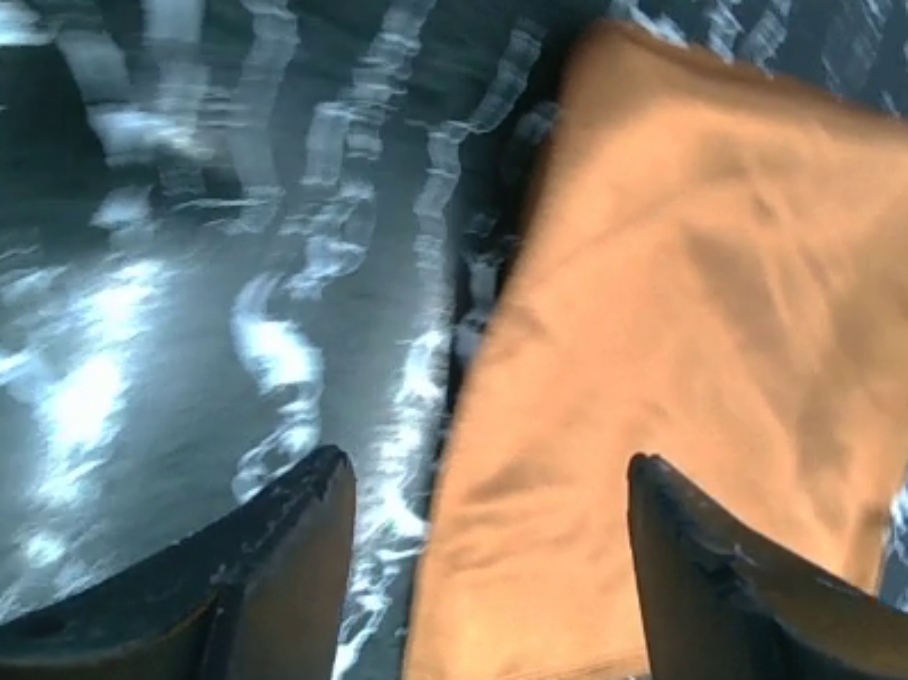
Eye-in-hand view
Is the large orange-brown soft cloth napkin located at (735, 297) left or right of the robot hand? Answer: right
